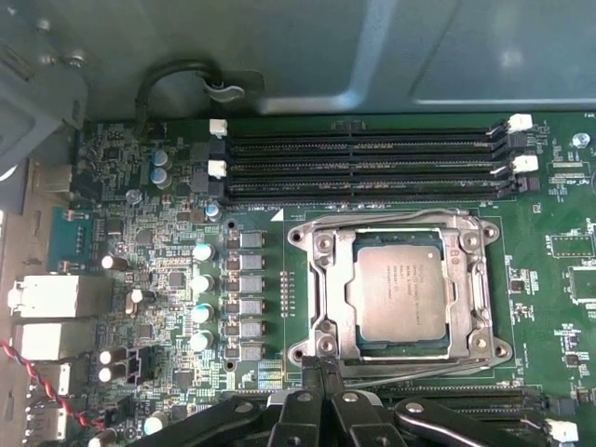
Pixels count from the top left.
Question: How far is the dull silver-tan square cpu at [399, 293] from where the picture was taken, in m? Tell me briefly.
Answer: Close to 0.168 meters.

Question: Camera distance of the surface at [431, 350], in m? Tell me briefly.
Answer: Maybe 0.168 meters.

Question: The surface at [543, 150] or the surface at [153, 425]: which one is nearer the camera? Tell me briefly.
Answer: The surface at [153, 425] is nearer.

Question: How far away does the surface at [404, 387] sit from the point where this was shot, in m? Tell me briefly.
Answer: That's 0.166 meters.

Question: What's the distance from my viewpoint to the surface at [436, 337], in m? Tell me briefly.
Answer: 0.164 meters.

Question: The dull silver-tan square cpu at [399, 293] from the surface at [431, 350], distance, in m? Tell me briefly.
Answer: Around 0.030 meters.

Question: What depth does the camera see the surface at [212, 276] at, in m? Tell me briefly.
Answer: Roughly 0.178 meters from the viewpoint.

